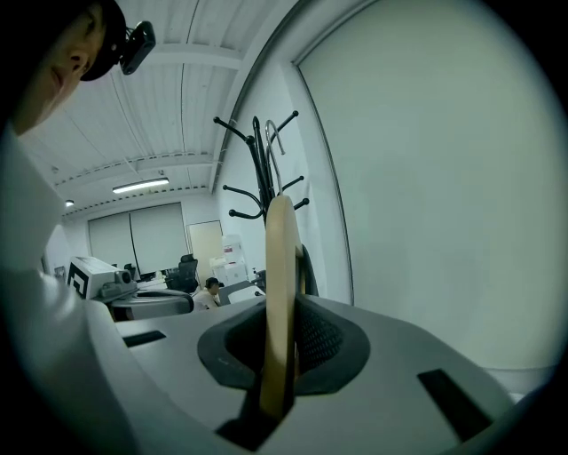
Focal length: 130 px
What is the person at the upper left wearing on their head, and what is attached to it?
A dark cap with a small black device on it

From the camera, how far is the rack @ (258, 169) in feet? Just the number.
1.4

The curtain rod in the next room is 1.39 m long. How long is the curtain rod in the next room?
1.39 m

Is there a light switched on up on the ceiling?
Yes, a long light on the ceiling is lit.

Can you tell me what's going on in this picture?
A fisheye view of a white office-like room shows a wooden hanger with a metal hook up close, a black coat stand behind it, a person leaning in at the left and another person in the background.

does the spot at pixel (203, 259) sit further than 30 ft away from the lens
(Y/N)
N

